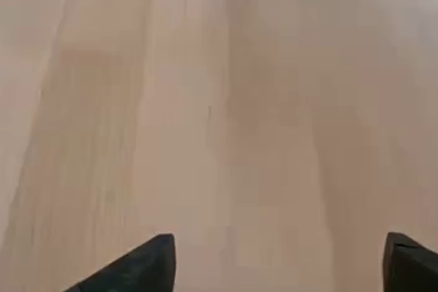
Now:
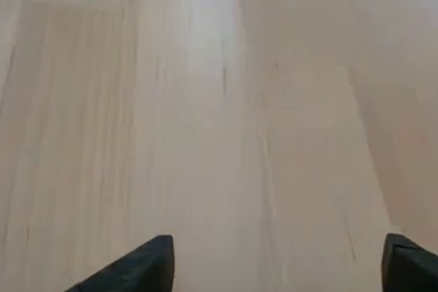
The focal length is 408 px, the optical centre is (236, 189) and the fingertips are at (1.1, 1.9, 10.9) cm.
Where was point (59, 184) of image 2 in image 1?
[74, 197]
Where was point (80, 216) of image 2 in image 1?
[89, 222]
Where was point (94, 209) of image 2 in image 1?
[99, 217]
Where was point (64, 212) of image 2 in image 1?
[77, 220]
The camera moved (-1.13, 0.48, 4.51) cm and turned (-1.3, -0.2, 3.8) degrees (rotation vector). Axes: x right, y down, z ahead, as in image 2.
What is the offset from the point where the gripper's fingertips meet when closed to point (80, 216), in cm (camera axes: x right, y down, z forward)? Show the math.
Same point in image 1: (89, 222)
Lens distortion: small
With the camera's turn undone = (89, 222) rotated by (1.3, 0.2, -3.8) degrees = (93, 222)
Parallax in x = 93 - 80 = 13 px
Pixels from centre = 93 - 236 = -143 px
Depth = (focal length * move right - pixels from centre * move ahead) / parallax = (408 * (-1.13) - (-143) * 4.51) / 13 = (-461.04 - (-644.93)) / 13 = 183.89 / 13 = 14.1 cm
Right of the camera = (x - centre x) * depth / focal length = (80 - 236) * 14.1 / 408 = -5.4 cm
Down from the camera = (y - centre y) * depth / focal length = (216 - 189) * 14.1 / 408 = 0.9 cm
From the fingertips = (right, down, depth) - fingertips = (-5.4, 0.9, 14.1) - (1.1, 1.9, 10.9) = (-6.5, -1.0, 3.2) cm
If I closed now, would that point be between the fingertips? no
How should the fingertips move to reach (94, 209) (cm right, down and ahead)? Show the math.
Same point in image 1: (99, 217)
Lens distortion: small
With the camera's turn undone = (99, 217) rotated by (1.3, 0.2, -3.8) degrees = (103, 217)
Parallax in x = 103 - 94 = 9 px, too small to triangulate
Depth by eye ~ 13.7 cm
Right of the camera = (x - centre x) * depth / focal length = (94 - 236) * 13.7 / 408 = -4.8 cm
Down from the camera = (y - centre y) * depth / focal length = (209 - 189) * 13.7 / 408 = 0.7 cm
From the fingertips = (right, down, depth) - fingertips = (-4.8, 0.7, 13.7) - (1.1, 1.9, 10.9) = (-5.9, -1.2, 2.8) cm
If I closed now, would that point be between the fingertips? no
